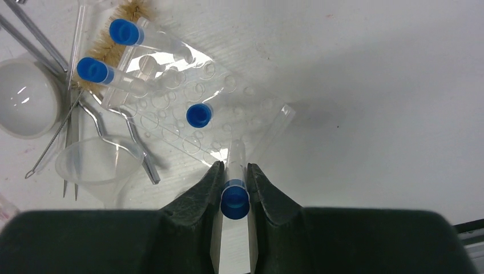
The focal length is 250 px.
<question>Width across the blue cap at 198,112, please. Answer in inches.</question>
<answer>~0.5 in</answer>
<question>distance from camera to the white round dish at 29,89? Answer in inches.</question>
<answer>~8.2 in</answer>
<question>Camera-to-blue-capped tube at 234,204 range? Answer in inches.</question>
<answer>~4.2 in</answer>
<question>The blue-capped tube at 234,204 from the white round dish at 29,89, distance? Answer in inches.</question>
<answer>~8.4 in</answer>
